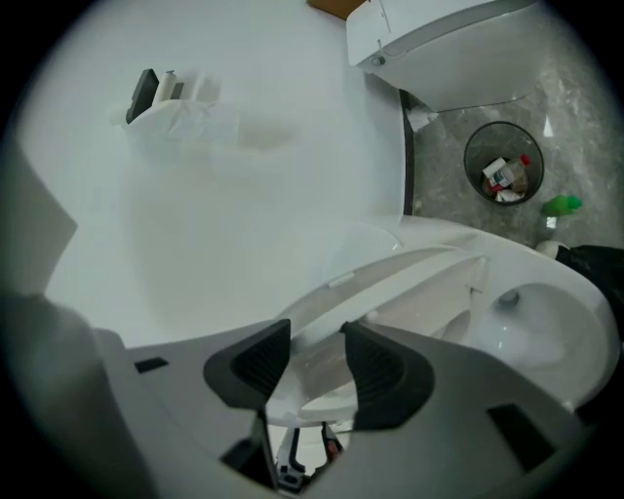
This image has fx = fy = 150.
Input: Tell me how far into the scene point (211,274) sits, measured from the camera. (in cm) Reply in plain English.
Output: Along the camera's viewing axis, point (211,274) is 37.7 centimetres out.
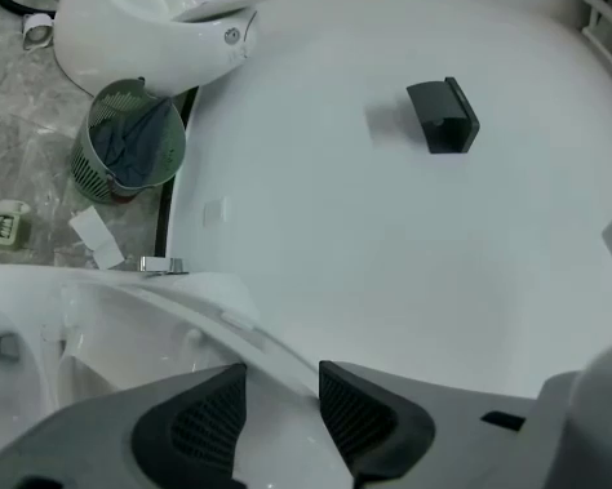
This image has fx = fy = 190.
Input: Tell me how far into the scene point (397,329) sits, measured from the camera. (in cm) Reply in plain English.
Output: Along the camera's viewing axis, point (397,329) is 39.1 centimetres out.
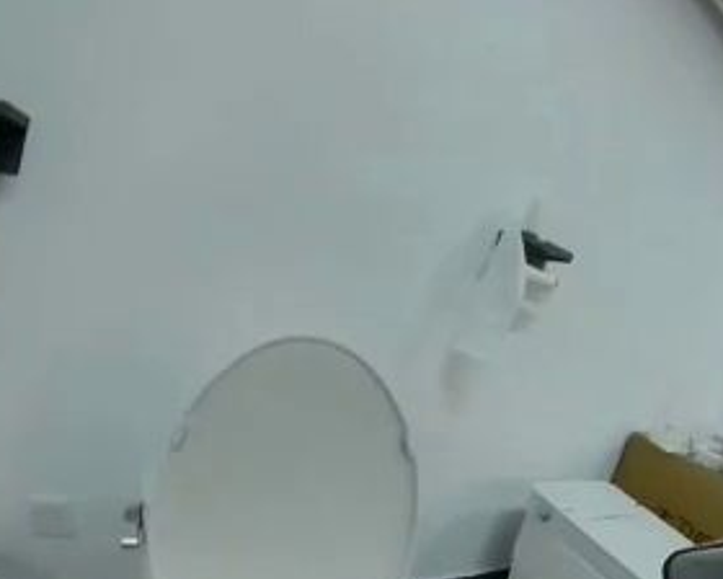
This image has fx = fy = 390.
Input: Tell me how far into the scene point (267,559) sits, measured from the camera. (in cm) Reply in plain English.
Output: Along the camera's viewing axis, point (267,559) is 40.5 centimetres out.
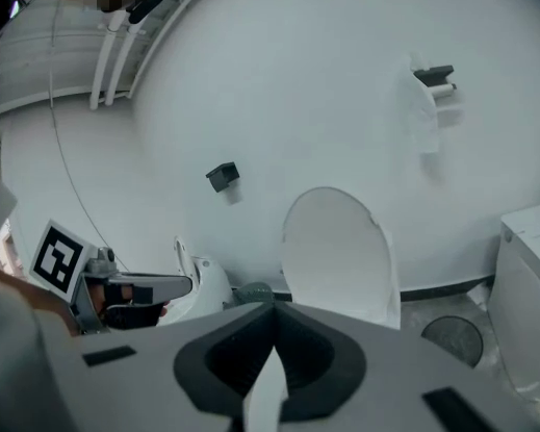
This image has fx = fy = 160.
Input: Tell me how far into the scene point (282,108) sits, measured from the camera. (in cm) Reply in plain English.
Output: Along the camera's viewing axis, point (282,108) is 68.3 centimetres out.
